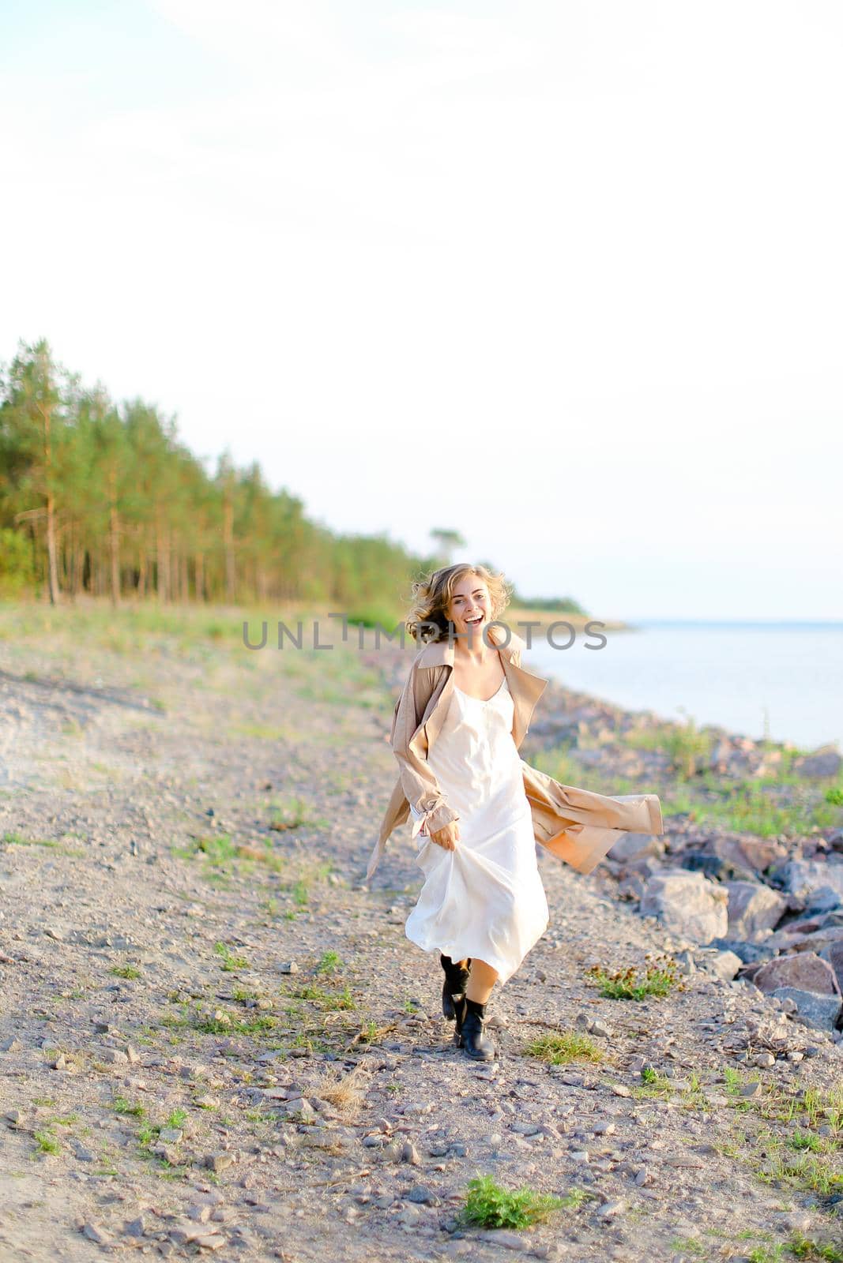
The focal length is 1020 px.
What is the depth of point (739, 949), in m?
6.625
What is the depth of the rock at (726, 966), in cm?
609.4
